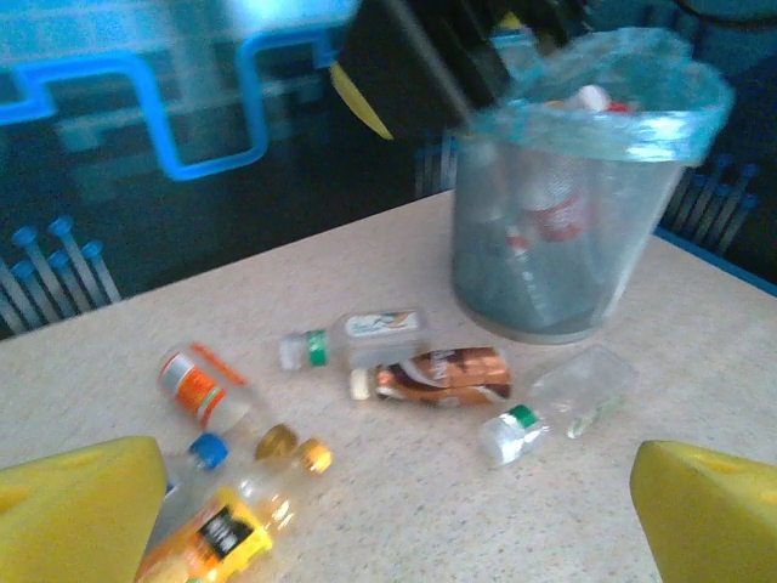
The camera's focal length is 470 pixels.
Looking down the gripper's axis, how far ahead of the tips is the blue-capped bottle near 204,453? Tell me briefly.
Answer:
The blue-capped bottle near 204,453 is 23.5 cm ahead.
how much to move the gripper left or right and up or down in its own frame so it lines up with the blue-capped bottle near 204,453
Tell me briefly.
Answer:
You'd move 16.9 cm left and 24.5 cm down.
